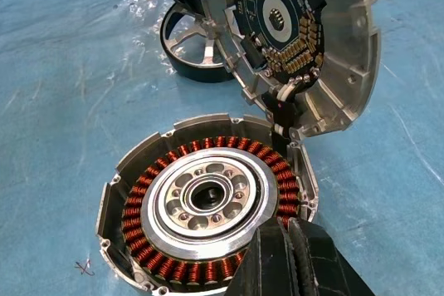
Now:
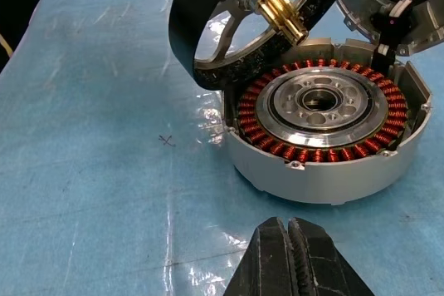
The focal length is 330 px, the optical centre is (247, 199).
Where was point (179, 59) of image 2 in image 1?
moved
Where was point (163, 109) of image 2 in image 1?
[79, 223]
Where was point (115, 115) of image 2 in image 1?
[26, 239]
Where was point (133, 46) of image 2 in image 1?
[45, 139]
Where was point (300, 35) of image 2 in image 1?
moved
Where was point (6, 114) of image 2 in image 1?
out of view
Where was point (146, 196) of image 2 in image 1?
out of view
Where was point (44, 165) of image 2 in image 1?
out of view
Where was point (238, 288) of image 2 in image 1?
on the gripper
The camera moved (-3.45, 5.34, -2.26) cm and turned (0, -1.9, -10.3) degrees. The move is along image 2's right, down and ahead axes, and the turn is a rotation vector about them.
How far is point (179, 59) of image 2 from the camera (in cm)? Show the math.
In image 1: it moved, so can't triangulate
Depth by eye ≈ 13.7 cm
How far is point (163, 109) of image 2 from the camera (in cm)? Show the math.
In image 1: (79, 223)
Lens distortion: small
Without the rotation = (79, 223) rotated by (0, 1.9, 10.3) degrees = (91, 194)
Shift in y = 194 − 109 = 85 px
Pixels from centre = 194 − 199 = -5 px
Depth = (focal length × move down − pixels from centre × move ahead) ÷ shift = (330 × 5.34 − (-5) × (-2.26)) ÷ 85 = (1762.2 − 11.3) ÷ 85 = 1750.9 ÷ 85 = 20.6 cm
